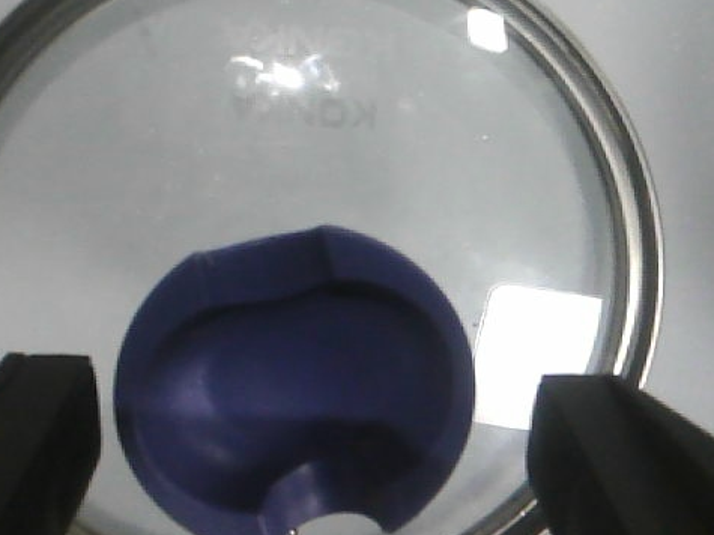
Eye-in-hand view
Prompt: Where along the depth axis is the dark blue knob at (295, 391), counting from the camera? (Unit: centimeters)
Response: Maybe 12.2 centimeters.

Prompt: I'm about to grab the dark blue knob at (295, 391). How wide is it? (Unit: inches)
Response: Just about 2.3 inches.

